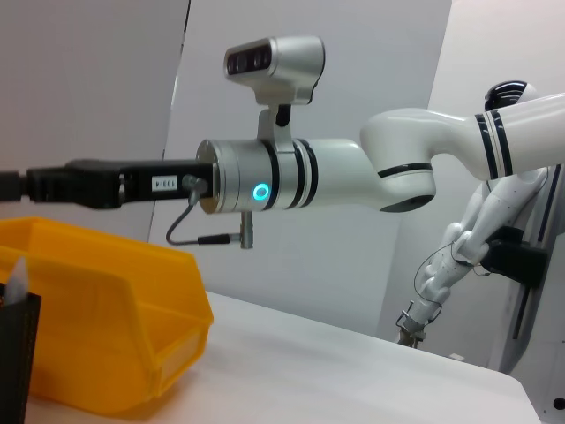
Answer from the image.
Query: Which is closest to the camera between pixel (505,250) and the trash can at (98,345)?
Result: trash can at (98,345)
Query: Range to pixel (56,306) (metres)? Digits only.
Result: 0.43
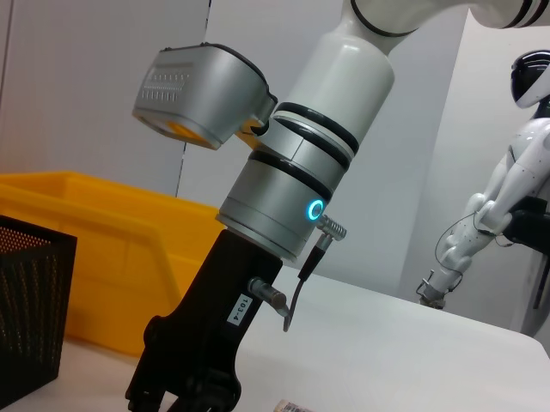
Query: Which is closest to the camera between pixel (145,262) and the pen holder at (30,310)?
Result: pen holder at (30,310)
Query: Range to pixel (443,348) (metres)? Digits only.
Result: 0.63
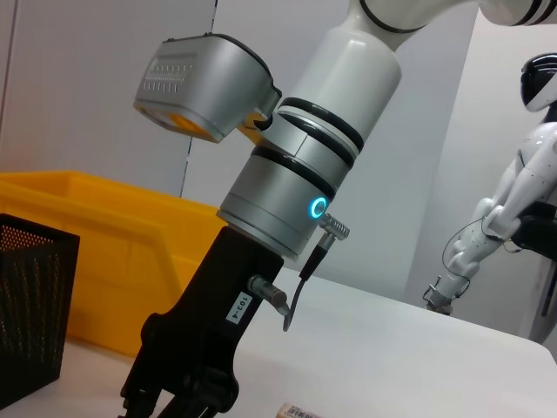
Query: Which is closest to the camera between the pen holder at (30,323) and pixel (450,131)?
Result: pen holder at (30,323)
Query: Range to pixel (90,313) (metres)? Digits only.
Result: 0.45
